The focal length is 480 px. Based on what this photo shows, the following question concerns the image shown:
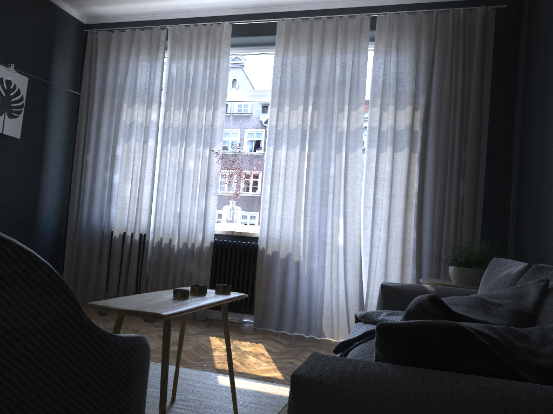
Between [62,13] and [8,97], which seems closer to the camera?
[8,97]

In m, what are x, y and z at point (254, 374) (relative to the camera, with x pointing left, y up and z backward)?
(0.13, -0.94, -2.80)

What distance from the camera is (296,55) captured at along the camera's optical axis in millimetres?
4238

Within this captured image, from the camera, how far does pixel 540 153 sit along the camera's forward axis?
2995mm

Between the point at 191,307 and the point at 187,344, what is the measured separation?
1.85 m

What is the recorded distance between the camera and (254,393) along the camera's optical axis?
2.46 metres

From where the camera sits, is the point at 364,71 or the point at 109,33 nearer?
the point at 364,71

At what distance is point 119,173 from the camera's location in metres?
4.76

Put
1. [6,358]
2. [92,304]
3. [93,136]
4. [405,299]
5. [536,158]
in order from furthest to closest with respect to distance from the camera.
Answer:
[93,136] → [536,158] → [405,299] → [92,304] → [6,358]

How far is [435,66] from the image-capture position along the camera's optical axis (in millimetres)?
3917

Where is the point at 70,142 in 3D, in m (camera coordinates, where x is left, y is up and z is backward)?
(2.19, 0.77, -5.09)

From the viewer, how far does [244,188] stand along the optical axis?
187 inches

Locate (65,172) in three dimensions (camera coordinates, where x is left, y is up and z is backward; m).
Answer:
(2.22, 0.45, -5.04)

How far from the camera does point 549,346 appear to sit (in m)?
1.01

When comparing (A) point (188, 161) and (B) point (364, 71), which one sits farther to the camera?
(A) point (188, 161)

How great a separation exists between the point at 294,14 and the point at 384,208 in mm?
2039

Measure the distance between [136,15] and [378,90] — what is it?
106 inches

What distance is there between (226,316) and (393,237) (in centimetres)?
215

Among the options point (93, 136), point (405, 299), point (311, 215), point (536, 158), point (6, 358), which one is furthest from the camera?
point (93, 136)

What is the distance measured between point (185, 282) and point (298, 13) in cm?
272

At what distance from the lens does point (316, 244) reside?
162 inches

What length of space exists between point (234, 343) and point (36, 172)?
8.82 ft

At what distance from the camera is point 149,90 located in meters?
4.66
